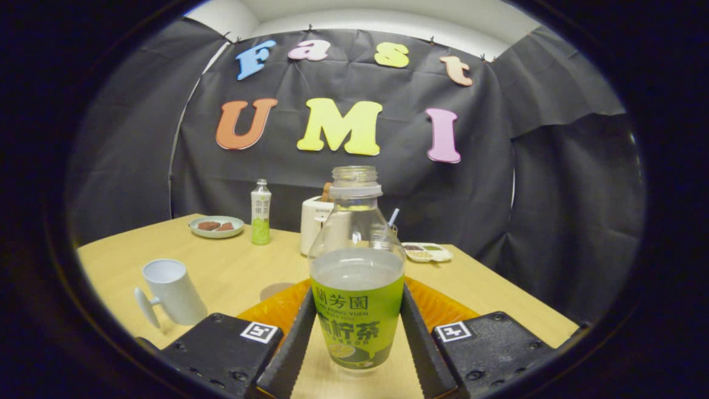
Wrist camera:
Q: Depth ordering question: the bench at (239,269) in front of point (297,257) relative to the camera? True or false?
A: true
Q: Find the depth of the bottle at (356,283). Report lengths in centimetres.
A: 9.8 cm
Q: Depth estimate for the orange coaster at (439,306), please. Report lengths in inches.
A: 3.6 in
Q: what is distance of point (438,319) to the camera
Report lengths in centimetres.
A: 7.8 cm
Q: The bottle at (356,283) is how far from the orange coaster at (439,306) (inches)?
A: 2.1 in
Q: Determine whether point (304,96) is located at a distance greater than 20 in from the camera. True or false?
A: true
